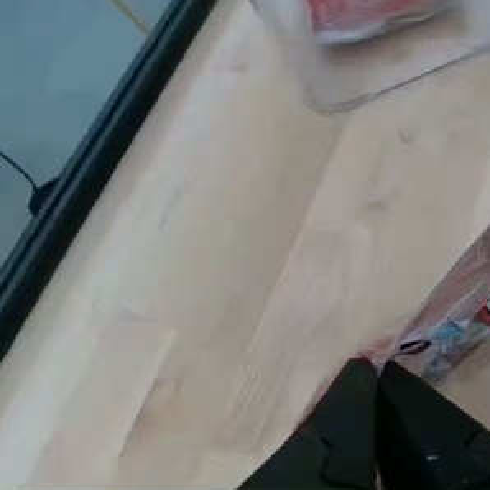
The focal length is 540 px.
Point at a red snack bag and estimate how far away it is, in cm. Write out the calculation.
Pixel: (354, 9)
Opposite edges: (309, 13), (434, 13)
Span in the image = 434 - 309 = 125 px
Real span ≈ 7.9 cm
Distance = focal length · real span / span in the image = 540 · 7.9 / 125 = 34.1 cm
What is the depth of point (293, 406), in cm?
26.7
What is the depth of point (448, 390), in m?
0.249
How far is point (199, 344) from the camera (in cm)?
29.8
